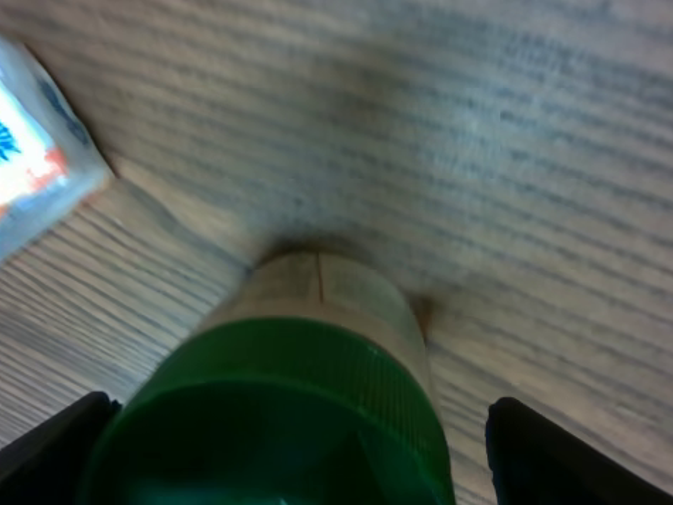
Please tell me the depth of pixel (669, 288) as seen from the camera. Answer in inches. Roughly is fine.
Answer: Roughly 6 in from the viewpoint.
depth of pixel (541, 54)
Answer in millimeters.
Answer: 132 mm.
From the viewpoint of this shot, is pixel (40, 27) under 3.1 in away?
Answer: no
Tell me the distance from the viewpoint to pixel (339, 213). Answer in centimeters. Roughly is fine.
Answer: I'd estimate 15 cm.
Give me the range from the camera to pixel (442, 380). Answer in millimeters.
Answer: Estimated at 156 mm.
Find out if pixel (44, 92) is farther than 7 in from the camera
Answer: no
